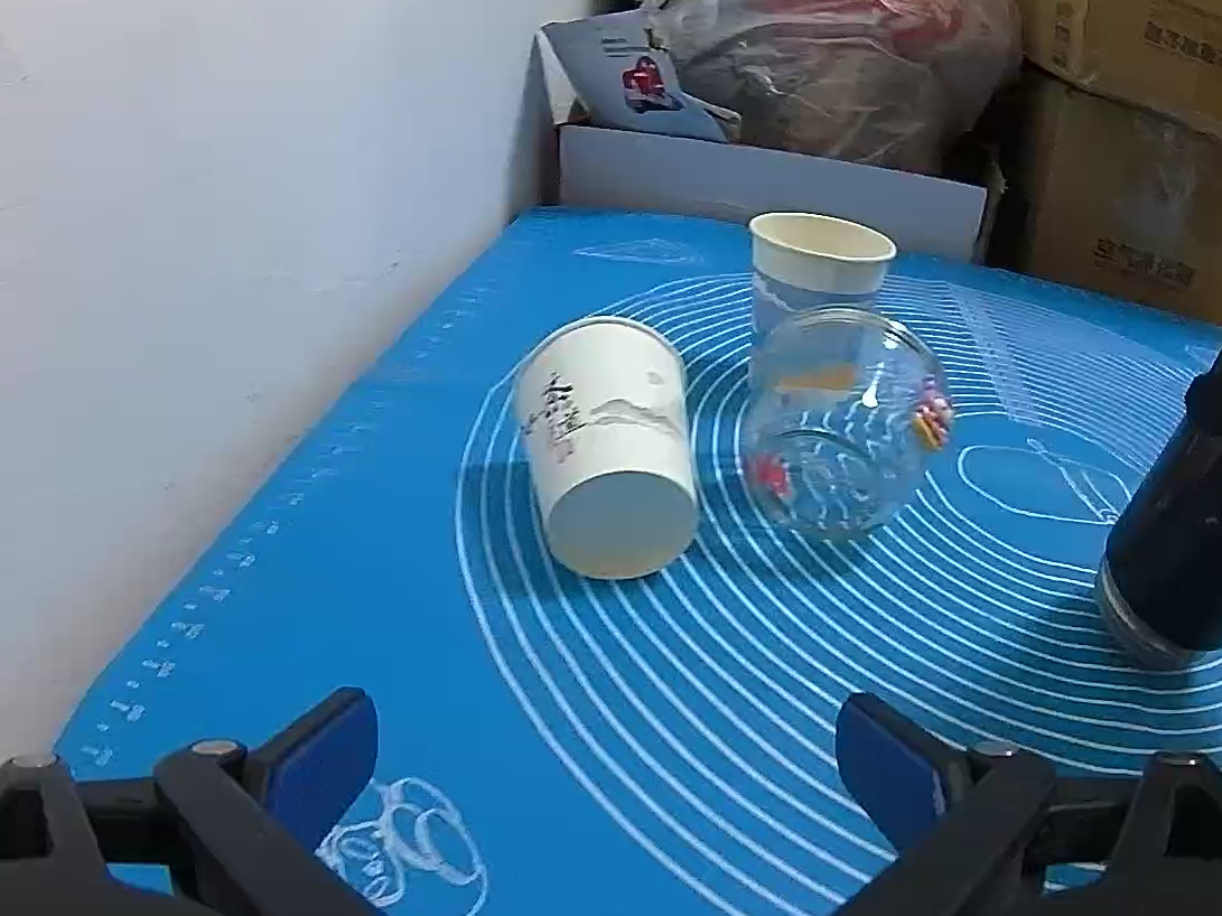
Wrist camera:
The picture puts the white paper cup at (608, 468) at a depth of 10.5 inches.
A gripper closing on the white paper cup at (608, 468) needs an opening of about 2.3 inches.
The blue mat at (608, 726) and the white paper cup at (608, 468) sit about 3.2 inches from each other.
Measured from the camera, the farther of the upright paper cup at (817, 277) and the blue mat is the upright paper cup.
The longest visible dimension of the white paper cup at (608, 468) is 4.0 inches.
